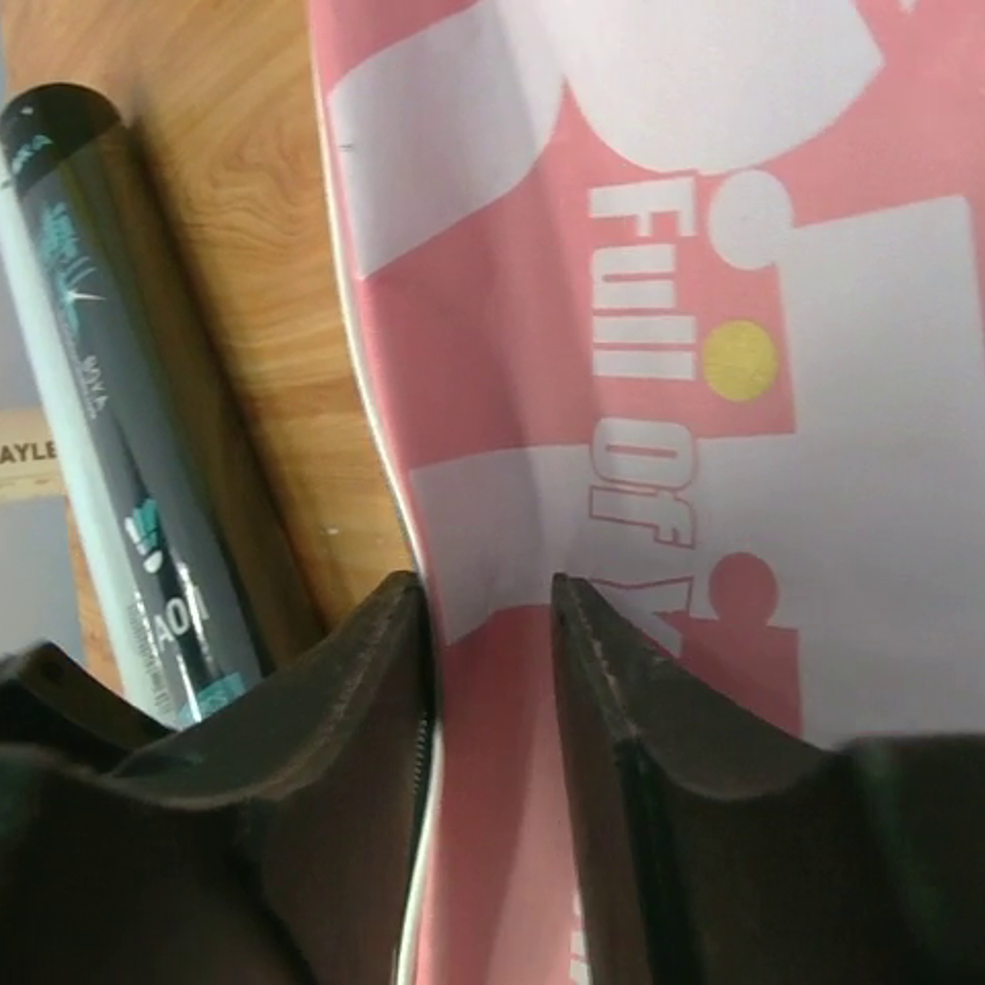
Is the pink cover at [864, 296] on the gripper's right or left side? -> right
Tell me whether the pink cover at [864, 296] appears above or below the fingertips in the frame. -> above
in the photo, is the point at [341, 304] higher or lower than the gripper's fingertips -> higher
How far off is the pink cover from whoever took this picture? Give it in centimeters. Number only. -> 10.9
